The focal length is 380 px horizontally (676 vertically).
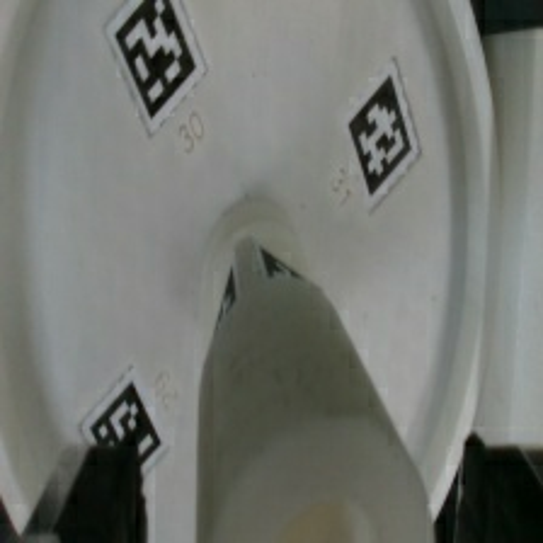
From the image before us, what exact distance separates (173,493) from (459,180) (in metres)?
0.141

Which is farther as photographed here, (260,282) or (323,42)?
(323,42)

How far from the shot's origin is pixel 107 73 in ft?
0.440

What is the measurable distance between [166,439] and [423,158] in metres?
0.124

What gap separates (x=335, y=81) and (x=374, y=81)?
0.016 metres

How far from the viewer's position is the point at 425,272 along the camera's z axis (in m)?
0.166

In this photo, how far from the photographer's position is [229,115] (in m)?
0.143

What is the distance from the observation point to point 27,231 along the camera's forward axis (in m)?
0.137

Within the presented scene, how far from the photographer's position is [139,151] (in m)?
0.140

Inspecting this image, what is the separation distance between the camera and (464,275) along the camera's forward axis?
0.543 feet

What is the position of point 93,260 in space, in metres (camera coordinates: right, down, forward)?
(-0.068, -0.001, 0.143)

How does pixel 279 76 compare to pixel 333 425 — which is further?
pixel 279 76

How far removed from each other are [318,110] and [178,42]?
5.4 centimetres

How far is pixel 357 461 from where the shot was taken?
2.29 inches

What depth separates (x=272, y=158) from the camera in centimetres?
14.8

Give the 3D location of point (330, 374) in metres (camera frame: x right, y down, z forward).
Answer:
(0.010, 0.011, 0.067)

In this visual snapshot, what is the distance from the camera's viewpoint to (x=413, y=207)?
6.32 inches

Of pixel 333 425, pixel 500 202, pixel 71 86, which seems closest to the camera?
pixel 333 425

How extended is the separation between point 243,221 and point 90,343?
64mm

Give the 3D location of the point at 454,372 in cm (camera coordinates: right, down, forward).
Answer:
(8.0, 2.6, 17.1)

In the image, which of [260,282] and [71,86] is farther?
[71,86]

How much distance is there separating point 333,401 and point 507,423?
0.131 metres

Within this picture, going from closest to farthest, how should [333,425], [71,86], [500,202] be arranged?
[333,425] → [71,86] → [500,202]
